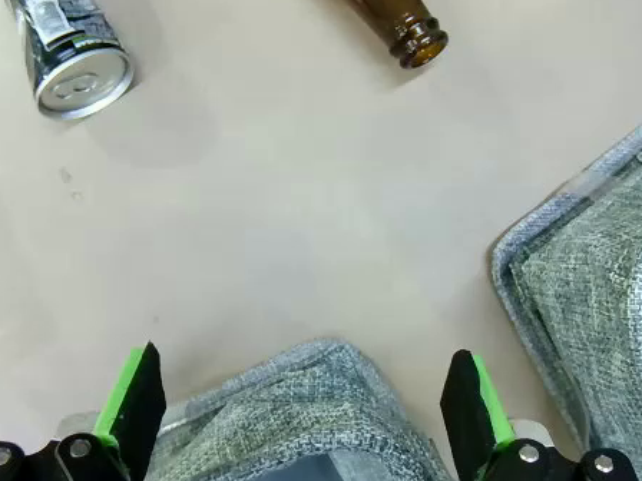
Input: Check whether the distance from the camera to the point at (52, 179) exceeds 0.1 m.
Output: Yes.
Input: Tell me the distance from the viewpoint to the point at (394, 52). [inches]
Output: Approx. 8.8 in.
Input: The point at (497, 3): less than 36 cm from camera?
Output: Yes.
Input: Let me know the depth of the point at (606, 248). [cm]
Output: Approx. 14.9 cm.
